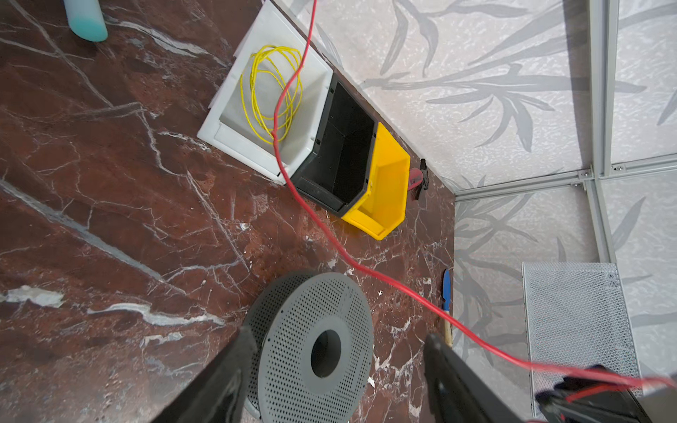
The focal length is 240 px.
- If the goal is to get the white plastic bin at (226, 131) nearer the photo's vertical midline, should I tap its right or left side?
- Left
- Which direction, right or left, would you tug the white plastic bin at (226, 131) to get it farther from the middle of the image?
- Left
